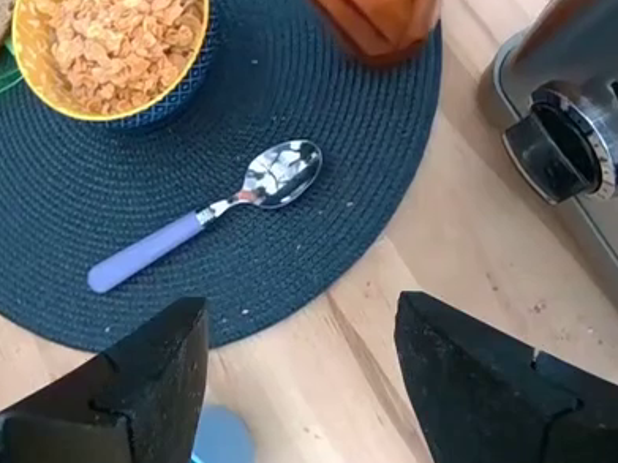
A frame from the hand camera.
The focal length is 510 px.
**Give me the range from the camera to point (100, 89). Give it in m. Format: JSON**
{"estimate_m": 0.297}

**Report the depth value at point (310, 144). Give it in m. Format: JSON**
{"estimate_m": 0.296}

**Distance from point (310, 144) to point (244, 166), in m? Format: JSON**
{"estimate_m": 0.047}

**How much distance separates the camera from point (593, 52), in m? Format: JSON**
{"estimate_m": 0.196}

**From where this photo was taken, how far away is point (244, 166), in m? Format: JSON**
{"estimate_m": 0.316}

